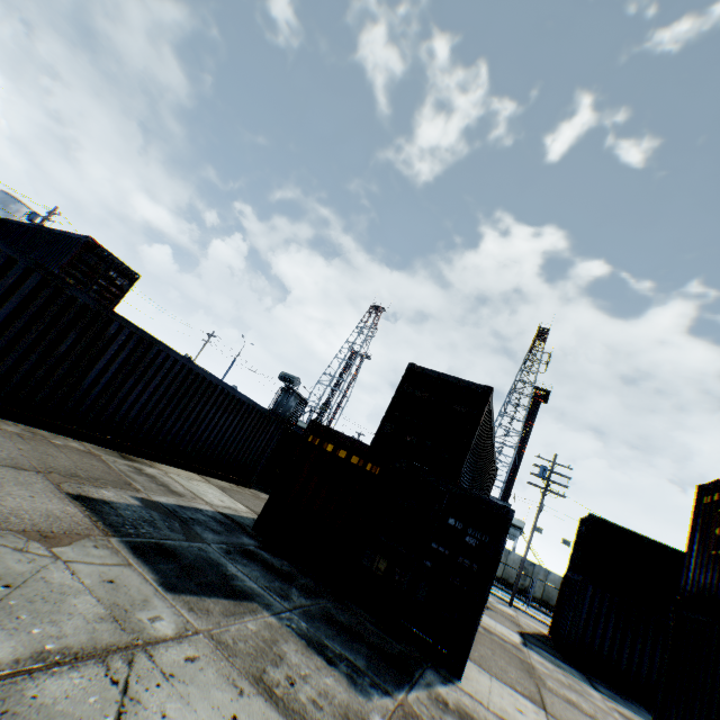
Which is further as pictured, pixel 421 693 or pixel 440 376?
pixel 440 376

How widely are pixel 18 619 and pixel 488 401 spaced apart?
9.47m

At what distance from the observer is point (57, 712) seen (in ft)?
7.44

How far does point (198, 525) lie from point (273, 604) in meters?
2.57

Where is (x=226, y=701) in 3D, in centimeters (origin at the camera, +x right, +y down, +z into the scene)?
(-113, 290, 306)

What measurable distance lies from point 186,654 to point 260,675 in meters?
0.79

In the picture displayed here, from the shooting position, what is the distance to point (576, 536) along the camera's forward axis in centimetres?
1920

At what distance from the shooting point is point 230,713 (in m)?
2.95

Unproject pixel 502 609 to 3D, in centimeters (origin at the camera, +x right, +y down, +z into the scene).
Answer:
(723, 1265, 1828)

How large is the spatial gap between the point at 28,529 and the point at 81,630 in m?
1.76

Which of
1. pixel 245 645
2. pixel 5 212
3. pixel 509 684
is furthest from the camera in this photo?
pixel 5 212

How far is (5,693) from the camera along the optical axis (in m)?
2.22

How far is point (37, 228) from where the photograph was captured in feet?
58.2

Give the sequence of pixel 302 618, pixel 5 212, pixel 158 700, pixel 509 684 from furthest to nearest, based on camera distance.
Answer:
pixel 5 212, pixel 509 684, pixel 302 618, pixel 158 700

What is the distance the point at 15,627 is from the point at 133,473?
622cm

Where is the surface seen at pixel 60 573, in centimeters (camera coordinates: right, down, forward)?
(-298, 212, 358)

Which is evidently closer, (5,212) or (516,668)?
(516,668)

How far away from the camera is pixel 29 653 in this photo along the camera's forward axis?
257 cm

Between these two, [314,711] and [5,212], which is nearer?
[314,711]

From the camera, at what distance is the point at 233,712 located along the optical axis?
9.78 ft

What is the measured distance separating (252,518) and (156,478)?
8.94 ft

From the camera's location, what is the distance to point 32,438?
7086mm

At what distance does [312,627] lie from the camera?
5.27 metres
